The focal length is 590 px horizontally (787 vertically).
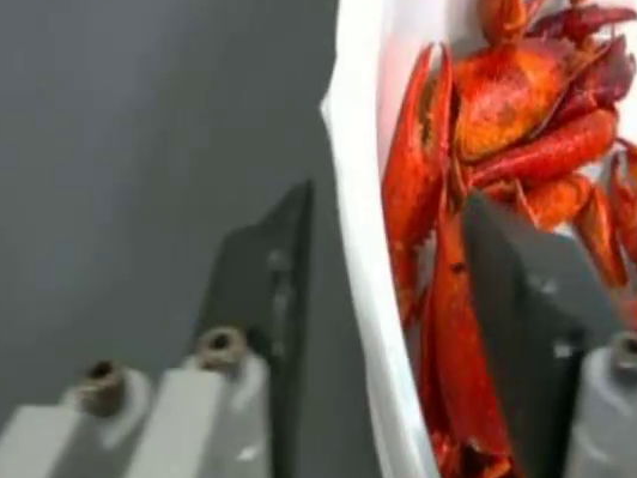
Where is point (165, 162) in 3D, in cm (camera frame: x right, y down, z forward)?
(-4.9, -1.9, 19.2)

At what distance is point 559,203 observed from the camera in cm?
17.2

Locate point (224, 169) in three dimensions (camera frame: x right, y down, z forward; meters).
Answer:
(-0.031, -0.017, 0.194)

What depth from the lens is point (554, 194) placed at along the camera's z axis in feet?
0.57

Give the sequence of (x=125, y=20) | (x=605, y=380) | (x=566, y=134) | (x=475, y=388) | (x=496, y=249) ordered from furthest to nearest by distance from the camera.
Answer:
(x=125, y=20) → (x=566, y=134) → (x=475, y=388) → (x=496, y=249) → (x=605, y=380)

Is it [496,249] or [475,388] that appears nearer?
[496,249]

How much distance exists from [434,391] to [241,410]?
0.08 m

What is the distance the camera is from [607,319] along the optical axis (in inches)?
3.35

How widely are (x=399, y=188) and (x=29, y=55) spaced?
0.427 ft

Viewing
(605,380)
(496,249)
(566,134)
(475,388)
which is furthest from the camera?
(566,134)

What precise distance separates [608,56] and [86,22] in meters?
0.18

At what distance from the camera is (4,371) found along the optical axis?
0.17 metres

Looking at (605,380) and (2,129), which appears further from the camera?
(2,129)

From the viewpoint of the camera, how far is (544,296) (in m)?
0.09

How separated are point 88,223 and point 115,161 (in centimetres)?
1.8

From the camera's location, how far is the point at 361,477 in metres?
0.17

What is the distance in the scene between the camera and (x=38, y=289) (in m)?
0.17

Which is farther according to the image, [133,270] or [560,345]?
[133,270]

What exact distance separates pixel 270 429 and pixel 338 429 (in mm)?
88

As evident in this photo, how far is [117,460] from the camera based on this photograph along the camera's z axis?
0.08 metres

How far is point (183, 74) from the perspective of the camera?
0.666 feet

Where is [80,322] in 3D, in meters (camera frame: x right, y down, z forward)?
(-0.069, 0.018, 0.173)

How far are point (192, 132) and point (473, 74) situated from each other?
0.303ft
